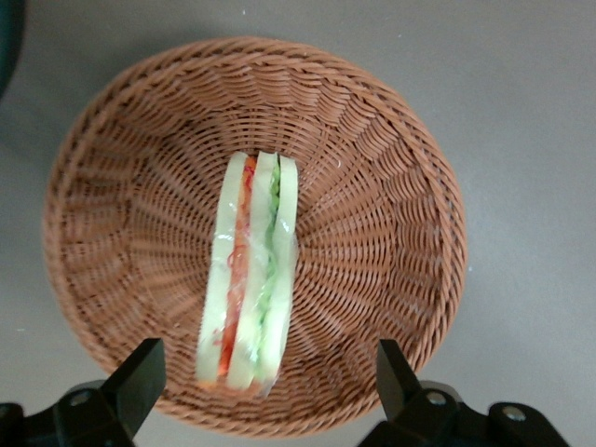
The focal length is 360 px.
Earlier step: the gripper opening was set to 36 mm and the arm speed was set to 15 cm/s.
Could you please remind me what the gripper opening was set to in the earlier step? The gripper opening was set to 36 mm.
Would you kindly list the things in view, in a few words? Wrapped sandwich, wicker basket, black gripper fingers, grey surface.
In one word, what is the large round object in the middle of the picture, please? Basket
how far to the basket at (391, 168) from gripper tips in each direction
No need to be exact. Right by 8 centimetres, up by 8 centimetres, forward by 10 centimetres.
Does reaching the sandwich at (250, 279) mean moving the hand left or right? Left.
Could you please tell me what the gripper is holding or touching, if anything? Nothing.
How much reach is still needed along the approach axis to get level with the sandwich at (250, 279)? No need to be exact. Roughly 8 centimetres.
